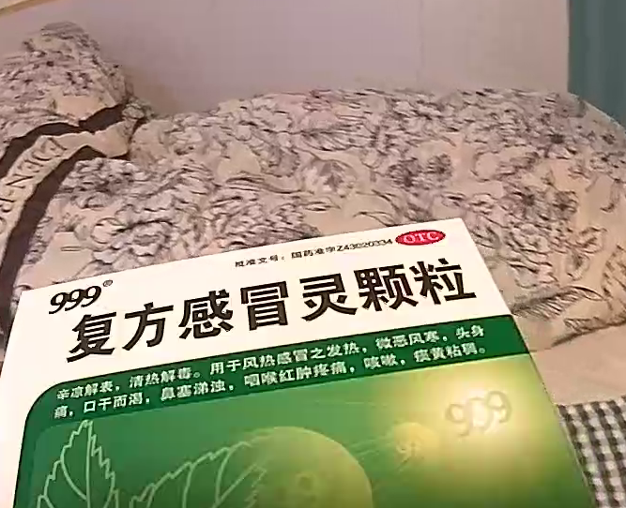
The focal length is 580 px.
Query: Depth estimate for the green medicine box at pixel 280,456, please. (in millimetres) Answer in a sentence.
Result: The depth at the green medicine box at pixel 280,456 is 78 millimetres.
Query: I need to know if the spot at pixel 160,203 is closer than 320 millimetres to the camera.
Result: no
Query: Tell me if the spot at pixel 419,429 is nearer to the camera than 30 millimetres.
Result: no
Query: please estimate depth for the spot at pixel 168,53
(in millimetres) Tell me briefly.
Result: The depth of the spot at pixel 168,53 is 1355 millimetres.
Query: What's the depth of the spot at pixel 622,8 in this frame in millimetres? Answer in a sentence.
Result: From the lens, the spot at pixel 622,8 is about 1148 millimetres away.
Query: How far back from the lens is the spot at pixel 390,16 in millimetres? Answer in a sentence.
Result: From the viewpoint of this photo, the spot at pixel 390,16 is 1238 millimetres away.
